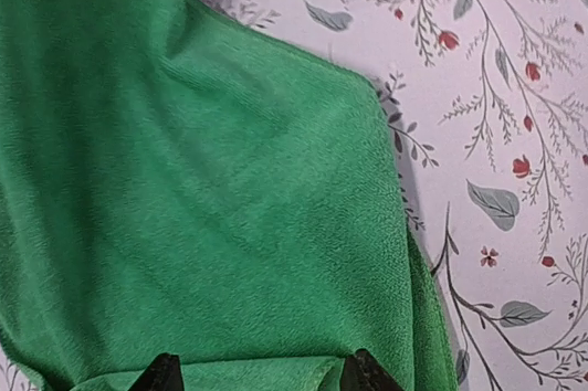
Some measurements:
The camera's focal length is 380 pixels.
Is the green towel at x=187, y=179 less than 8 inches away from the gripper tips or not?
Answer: yes
